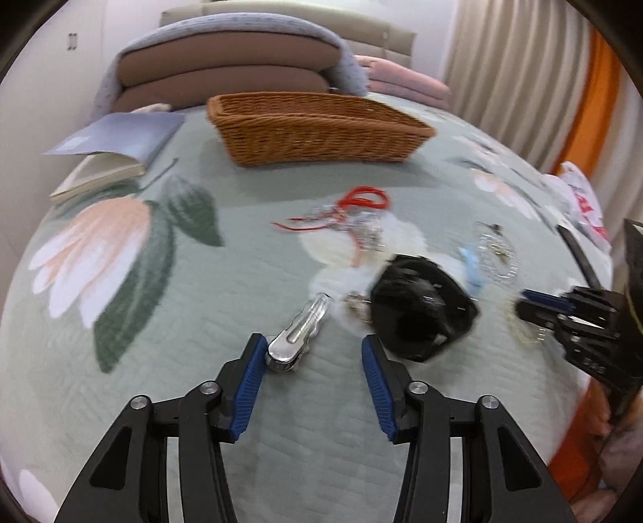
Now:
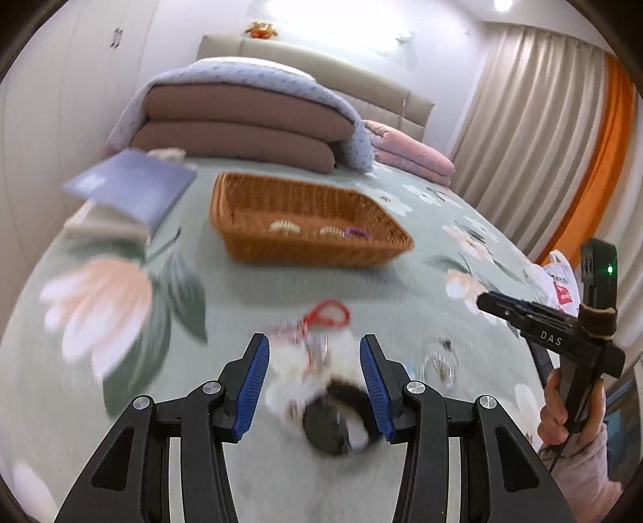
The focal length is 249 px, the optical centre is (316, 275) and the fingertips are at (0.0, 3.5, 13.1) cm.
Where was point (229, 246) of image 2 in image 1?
[235, 151]
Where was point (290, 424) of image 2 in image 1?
[347, 323]
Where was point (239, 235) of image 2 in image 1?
[244, 125]
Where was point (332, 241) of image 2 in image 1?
[350, 122]
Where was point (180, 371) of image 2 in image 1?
[190, 286]
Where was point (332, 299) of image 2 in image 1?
[363, 186]
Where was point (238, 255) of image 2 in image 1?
[247, 159]
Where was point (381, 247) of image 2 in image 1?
[405, 131]
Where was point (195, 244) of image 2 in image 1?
[194, 165]
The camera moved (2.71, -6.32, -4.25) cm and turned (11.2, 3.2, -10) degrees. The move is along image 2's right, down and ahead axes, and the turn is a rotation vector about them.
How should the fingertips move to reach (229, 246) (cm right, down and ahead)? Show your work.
In image 1: (235, 151)
Lens distortion: too large to triangulate
Estimated depth: about 28.1 cm
Right of the camera: about -10.3 cm
Down from the camera: about -3.4 cm
From the fingertips = (right, down, depth) - fingertips = (-10.3, -3.4, 28.1) - (0.0, 3.5, 13.1) = (-10.3, -6.9, 15.0) cm
If I closed now, would that point be between the fingertips? no
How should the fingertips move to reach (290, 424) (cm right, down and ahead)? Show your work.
In image 1: (347, 323)
Lens distortion: too large to triangulate
Estimated depth: about 17.6 cm
Right of the camera: about -2.1 cm
Down from the camera: about 12.1 cm
From the fingertips = (right, down, depth) - fingertips = (-2.1, 12.1, 17.6) - (0.0, 3.5, 13.1) = (-2.1, 8.6, 4.5) cm
If I closed now, would that point be between the fingertips? no
